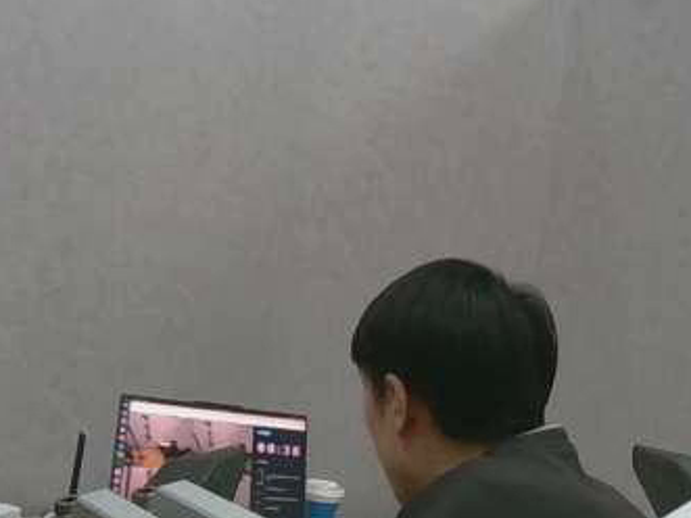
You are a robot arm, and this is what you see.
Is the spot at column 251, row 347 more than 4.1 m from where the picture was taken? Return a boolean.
False
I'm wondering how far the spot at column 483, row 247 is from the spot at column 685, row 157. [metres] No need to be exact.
0.5 m
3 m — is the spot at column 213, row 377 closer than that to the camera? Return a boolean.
True
